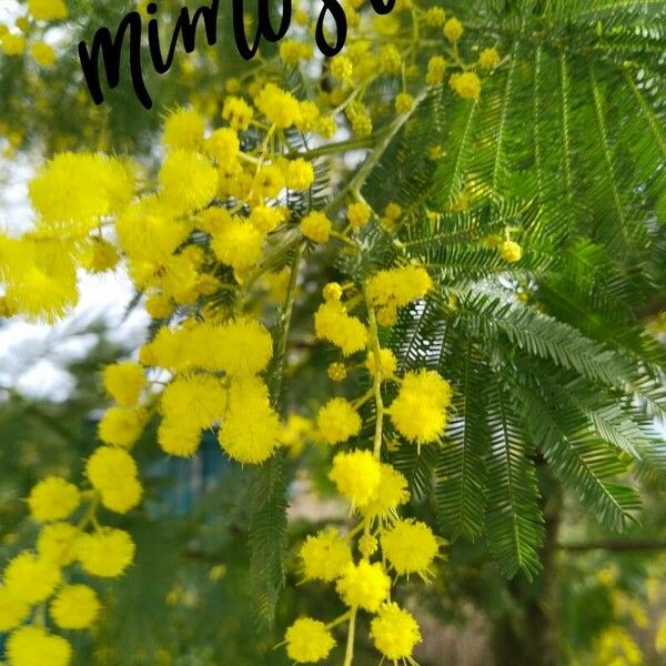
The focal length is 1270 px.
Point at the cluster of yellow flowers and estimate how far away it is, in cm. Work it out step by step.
Location: (372, 476)
Opposite edges: (345, 663), (385, 270)
Size in pixels = √((385 - 345)² + (663 - 270)²) = 395 px
Actual size ≈ 7.7 cm
Depth = focal length × actual size / size in pixels = 1270 × 7.7 / 395 = 24.8 cm
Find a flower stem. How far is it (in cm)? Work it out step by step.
Location: (376, 377)
Opposite edges: (365, 293), (379, 457)
Size in pixels = √((379 - 365)² + (457 - 293)²) = 165 px
Actual size ≈ 3.3 cm
Depth = focal length × actual size / size in pixels = 1270 × 3.3 / 165 = 25.4 cm
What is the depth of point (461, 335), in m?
0.278
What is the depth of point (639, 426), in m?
0.265
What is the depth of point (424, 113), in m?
0.312
